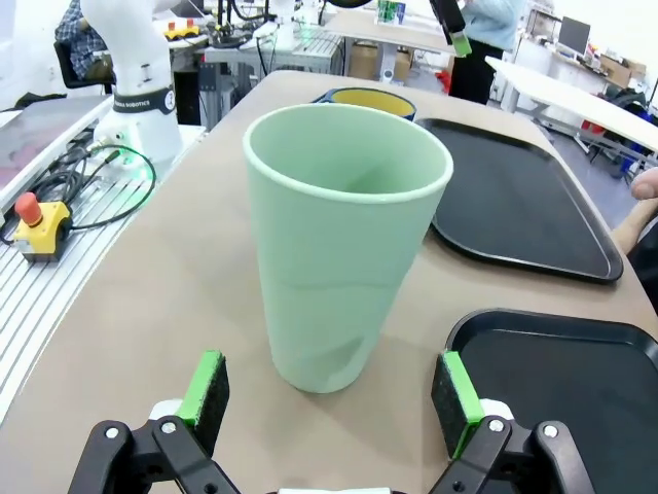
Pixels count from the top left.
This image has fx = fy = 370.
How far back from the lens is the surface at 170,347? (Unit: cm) approximately 24.4 centimeters
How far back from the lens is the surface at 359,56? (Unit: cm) approximately 245.3 centimeters
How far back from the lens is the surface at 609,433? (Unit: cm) approximately 20.9 centimeters
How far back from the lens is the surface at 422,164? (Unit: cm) approximately 16.9 centimeters
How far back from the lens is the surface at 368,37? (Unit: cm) approximately 144.2 centimeters
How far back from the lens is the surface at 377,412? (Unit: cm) approximately 22.7 centimeters
